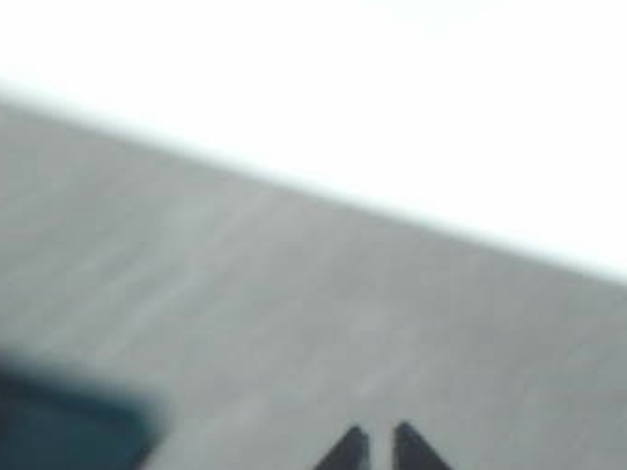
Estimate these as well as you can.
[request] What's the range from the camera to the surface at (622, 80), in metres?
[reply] 0.703 m
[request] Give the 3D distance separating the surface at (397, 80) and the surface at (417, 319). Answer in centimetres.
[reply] 23.5 cm
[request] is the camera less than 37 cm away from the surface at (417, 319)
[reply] No
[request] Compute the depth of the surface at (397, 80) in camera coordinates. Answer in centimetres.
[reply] 75.1 cm
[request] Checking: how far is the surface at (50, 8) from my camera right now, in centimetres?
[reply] 79.8 cm
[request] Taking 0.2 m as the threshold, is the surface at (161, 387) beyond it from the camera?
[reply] Yes
